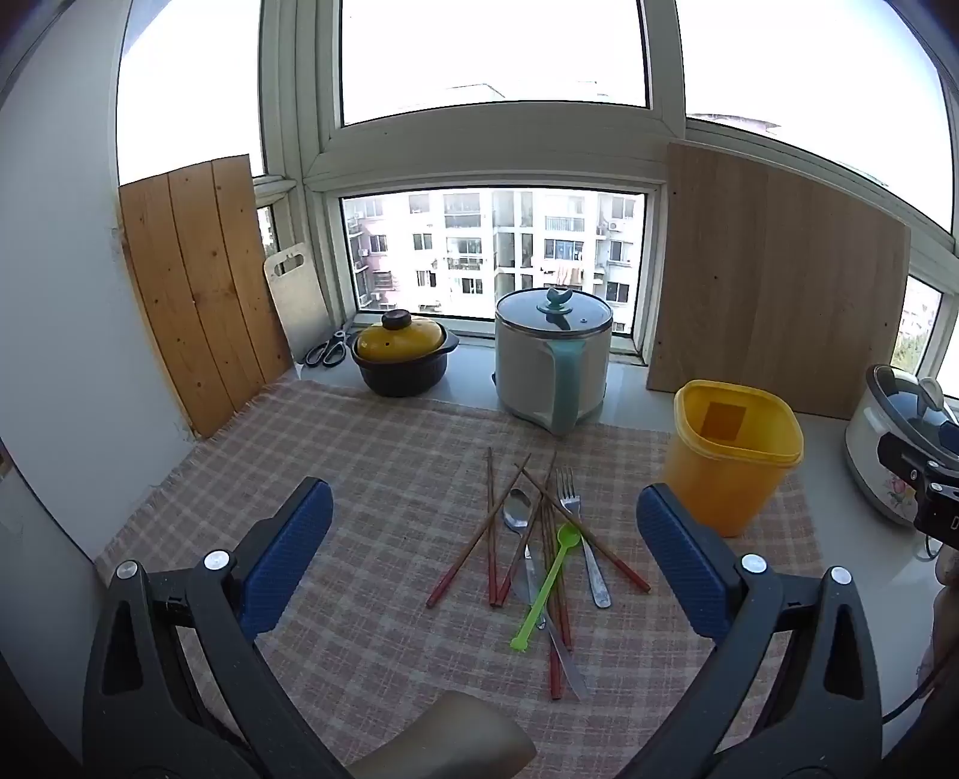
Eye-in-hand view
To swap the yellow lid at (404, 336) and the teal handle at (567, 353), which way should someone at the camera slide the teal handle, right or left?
left
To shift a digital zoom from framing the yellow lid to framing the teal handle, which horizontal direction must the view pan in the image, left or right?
right
